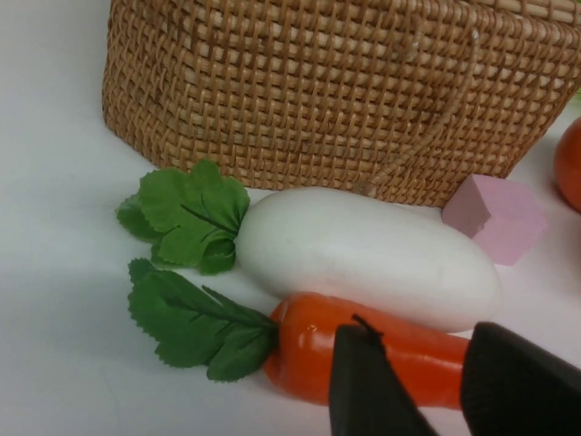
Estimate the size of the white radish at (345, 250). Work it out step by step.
Real size ≈ 12.1 cm
Edge pixels: (240, 229), (500, 283)
Size in pixels = √((500 − 240)² + (283 − 229)²) = 266 px
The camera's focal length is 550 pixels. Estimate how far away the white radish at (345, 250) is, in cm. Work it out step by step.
Distance from the camera = focal length × real size ÷ size in pixels = 550 × 12.1 ÷ 266 = 25.0 cm
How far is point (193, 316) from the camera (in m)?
0.20
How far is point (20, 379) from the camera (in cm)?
21.0
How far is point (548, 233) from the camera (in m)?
0.35
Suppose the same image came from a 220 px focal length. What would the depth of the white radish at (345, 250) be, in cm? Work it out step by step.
Distance from the camera = focal length × real size ÷ size in pixels = 220 × 12.1 ÷ 266 = 10.0 cm
